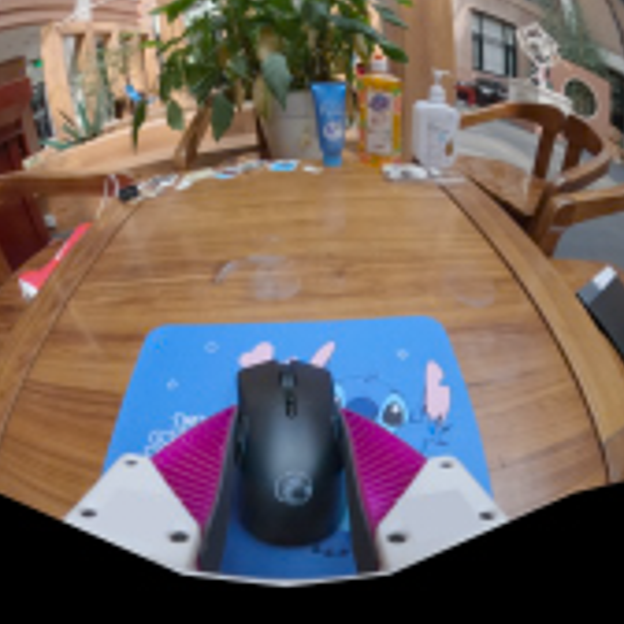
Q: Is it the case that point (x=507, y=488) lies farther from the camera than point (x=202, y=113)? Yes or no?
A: No
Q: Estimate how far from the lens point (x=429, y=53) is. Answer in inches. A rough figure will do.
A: About 45 inches
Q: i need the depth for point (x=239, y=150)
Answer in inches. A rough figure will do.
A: About 56 inches
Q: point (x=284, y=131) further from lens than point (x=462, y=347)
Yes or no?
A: Yes
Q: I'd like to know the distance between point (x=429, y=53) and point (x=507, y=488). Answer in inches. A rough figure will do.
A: About 70 inches
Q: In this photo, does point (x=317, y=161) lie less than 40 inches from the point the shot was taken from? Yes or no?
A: Yes
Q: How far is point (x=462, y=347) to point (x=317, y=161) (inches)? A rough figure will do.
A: About 19 inches
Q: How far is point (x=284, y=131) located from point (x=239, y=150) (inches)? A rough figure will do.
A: About 26 inches
